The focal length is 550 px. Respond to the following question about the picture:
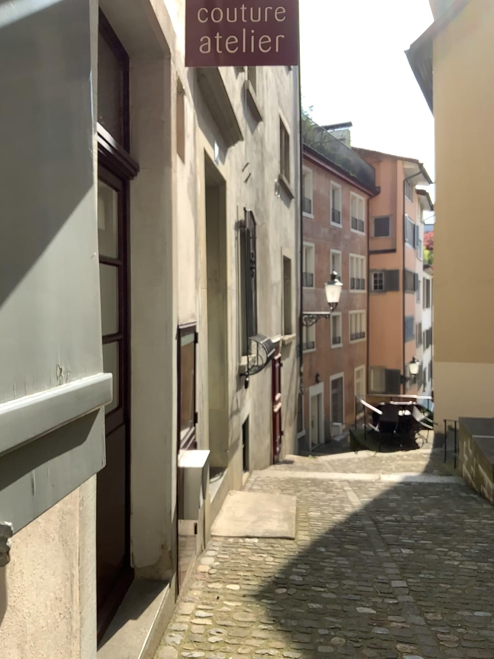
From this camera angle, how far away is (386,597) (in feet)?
10.5

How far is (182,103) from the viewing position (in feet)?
10.5

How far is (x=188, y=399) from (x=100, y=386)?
7.58 ft

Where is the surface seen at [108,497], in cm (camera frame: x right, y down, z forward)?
(-70, 84, 274)

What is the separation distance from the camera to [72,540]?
4.86ft

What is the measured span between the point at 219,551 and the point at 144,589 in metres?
1.15

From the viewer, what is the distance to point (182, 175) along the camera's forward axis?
10.4ft

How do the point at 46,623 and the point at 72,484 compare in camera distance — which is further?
the point at 46,623

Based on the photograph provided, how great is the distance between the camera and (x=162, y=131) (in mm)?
2855

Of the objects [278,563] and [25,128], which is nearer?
[25,128]

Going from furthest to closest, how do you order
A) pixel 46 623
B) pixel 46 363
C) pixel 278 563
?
pixel 278 563
pixel 46 623
pixel 46 363

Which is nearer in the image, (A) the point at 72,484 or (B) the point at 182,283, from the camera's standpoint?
(A) the point at 72,484

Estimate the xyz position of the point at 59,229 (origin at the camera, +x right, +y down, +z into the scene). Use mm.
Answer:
(-395, -206, 1153)

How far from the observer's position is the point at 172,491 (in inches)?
117

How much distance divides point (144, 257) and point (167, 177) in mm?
461

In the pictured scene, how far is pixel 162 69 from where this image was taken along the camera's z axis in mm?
2820

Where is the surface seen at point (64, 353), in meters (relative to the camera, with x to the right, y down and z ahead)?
(-0.39, 0.05, 1.16)

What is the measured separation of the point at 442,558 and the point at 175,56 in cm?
359

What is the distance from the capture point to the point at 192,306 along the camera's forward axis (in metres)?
3.31

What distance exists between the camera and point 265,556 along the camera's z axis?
3754mm

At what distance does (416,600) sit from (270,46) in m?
2.99

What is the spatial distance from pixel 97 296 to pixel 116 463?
65.8 inches

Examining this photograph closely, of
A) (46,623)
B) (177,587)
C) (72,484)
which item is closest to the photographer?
(72,484)
